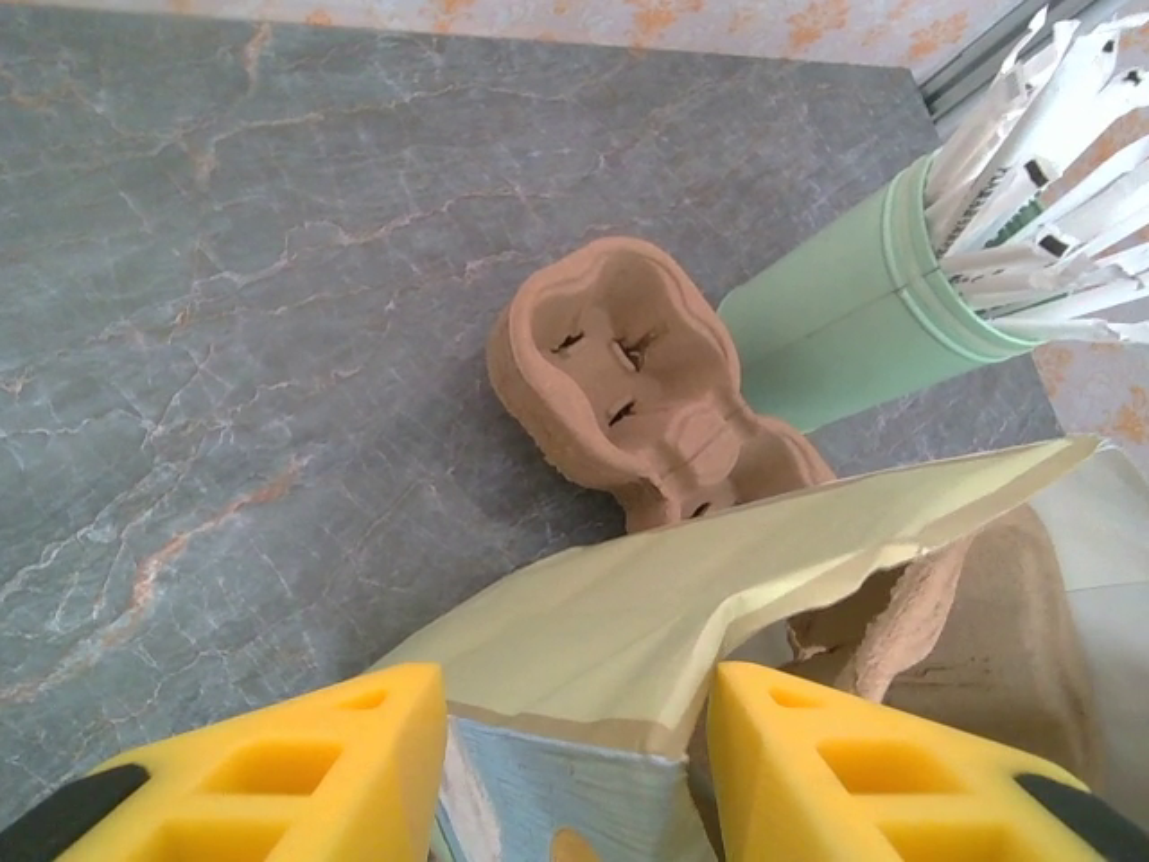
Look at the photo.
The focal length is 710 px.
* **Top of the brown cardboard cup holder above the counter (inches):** 3.2
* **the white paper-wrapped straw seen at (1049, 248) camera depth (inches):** 10.0
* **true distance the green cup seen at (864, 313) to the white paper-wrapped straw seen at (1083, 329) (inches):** 3.5
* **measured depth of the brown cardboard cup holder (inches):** 14.4
